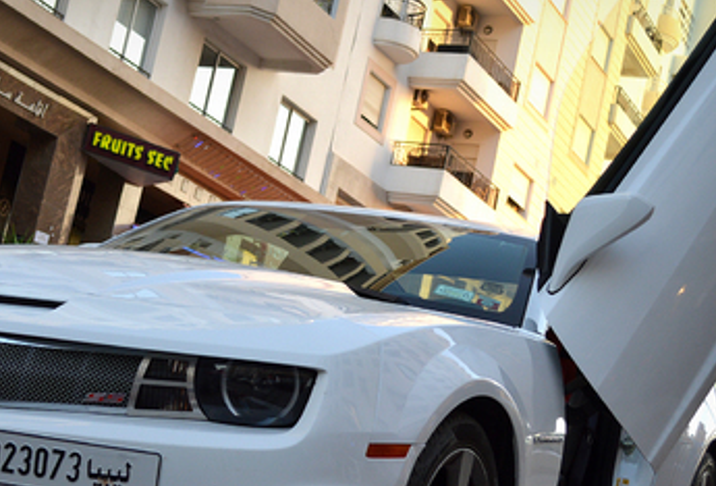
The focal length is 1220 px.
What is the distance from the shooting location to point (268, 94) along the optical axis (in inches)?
984

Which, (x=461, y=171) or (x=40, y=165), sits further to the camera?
(x=461, y=171)

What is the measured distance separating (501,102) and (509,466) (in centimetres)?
3103

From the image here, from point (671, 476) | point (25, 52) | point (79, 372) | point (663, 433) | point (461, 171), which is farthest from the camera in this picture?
point (461, 171)

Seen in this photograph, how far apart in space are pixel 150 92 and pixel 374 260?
17.1 metres

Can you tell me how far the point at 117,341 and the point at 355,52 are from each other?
26324 millimetres

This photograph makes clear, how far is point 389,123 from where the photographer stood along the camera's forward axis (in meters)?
31.1

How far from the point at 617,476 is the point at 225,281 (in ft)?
6.93

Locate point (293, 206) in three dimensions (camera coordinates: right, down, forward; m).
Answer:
(-0.27, -0.15, 5.09)

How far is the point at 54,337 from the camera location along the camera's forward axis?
276cm

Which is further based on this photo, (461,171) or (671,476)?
(461,171)

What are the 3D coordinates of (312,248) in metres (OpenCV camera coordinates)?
(-0.17, 0.02, 4.49)

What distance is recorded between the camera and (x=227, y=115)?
23.7 m

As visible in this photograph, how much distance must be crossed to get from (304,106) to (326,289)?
2314cm

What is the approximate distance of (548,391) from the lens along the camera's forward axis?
3.85 m

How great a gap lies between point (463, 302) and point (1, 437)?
1.84m

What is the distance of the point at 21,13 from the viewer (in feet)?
58.2

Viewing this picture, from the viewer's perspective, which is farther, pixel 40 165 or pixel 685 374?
pixel 40 165

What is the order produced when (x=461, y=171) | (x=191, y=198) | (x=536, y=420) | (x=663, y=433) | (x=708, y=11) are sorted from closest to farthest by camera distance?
(x=536, y=420) → (x=663, y=433) → (x=191, y=198) → (x=461, y=171) → (x=708, y=11)

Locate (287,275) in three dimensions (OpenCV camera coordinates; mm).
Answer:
(-223, 102, 3867)

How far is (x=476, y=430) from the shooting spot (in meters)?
3.30

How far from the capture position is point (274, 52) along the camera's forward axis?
78.5 feet

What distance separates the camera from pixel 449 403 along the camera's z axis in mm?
3079
